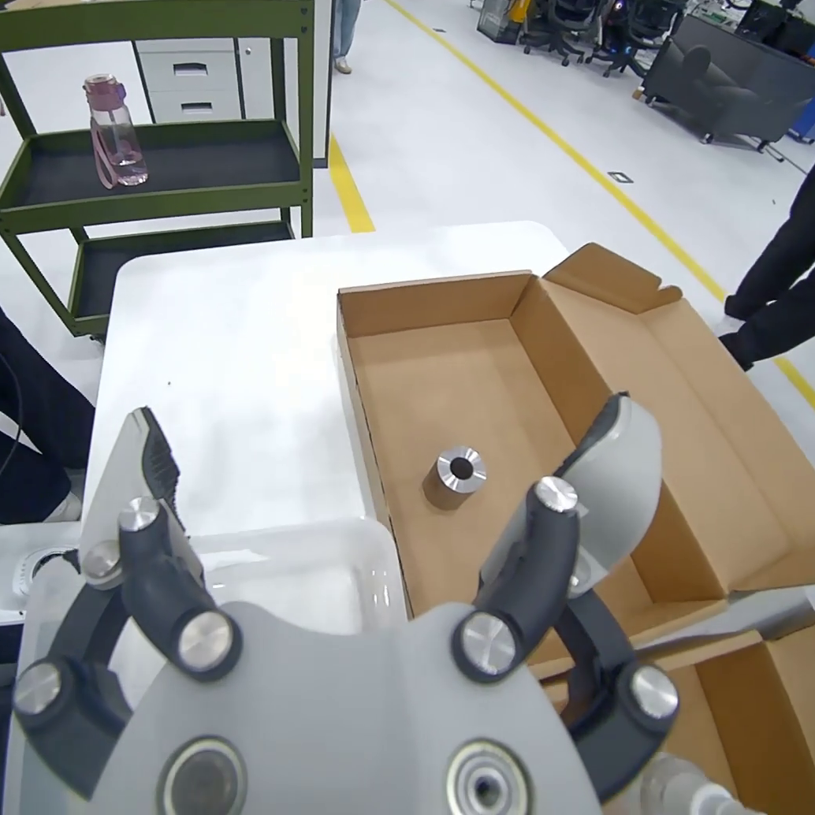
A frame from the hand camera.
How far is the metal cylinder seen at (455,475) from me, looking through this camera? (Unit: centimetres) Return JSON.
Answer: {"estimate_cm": 29.3}
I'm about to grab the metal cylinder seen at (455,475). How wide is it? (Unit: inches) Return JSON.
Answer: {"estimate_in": 1.4}
